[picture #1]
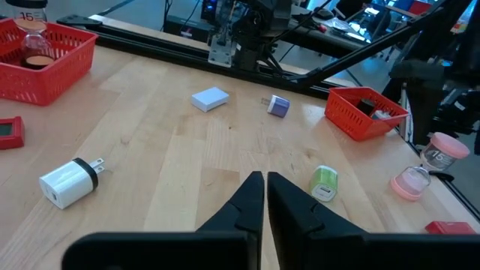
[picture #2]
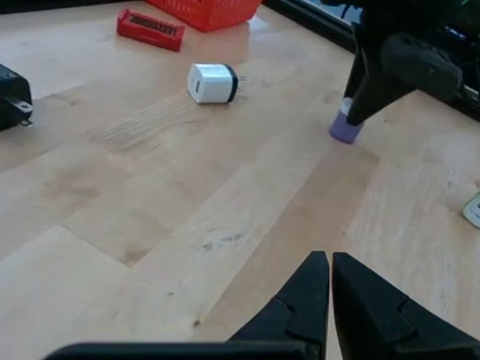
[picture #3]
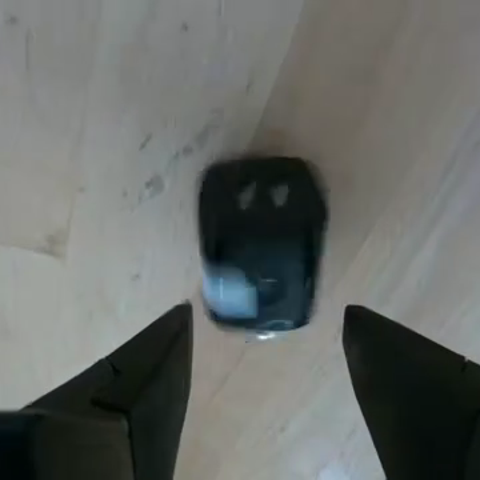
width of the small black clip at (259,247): 0.03 m
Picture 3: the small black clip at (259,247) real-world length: 0.05 m
